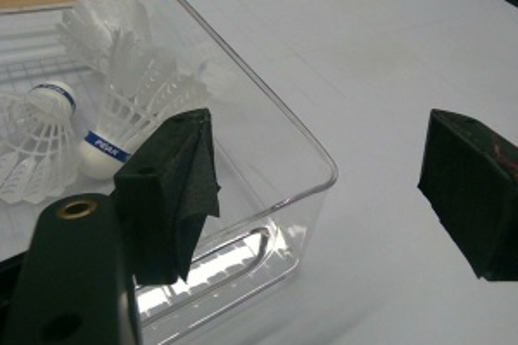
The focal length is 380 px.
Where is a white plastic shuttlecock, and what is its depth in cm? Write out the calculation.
Position in the image: (102, 14)
Opposite edges: (68, 52), (139, 3)
Size in pixels = √((139 − 68)² + (52 − 3)²) = 86 px
Physical size ≈ 5.9 cm
Distance = focal length × physical size ÷ size in pixels = 380 × 5.9 ÷ 86 = 26.1 cm
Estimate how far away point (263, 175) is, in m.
0.250
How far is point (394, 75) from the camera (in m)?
0.367
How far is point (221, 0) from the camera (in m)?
0.408
